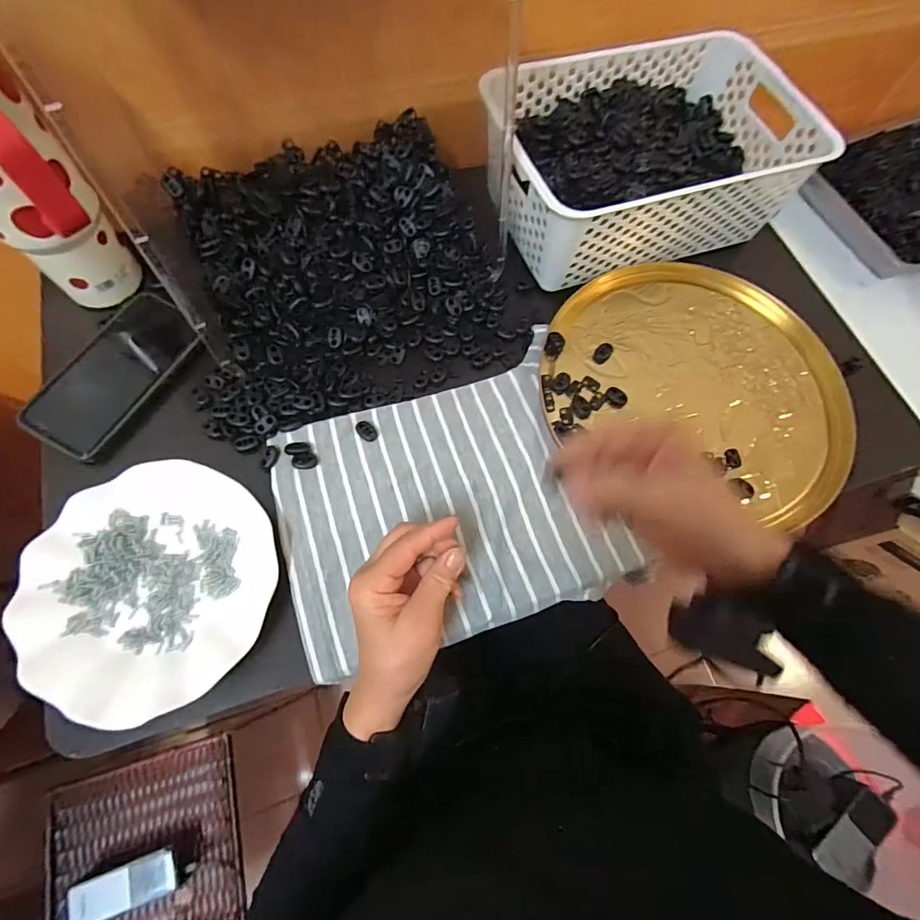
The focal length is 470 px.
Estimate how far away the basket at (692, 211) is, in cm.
49.1
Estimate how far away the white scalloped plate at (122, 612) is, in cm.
35.7
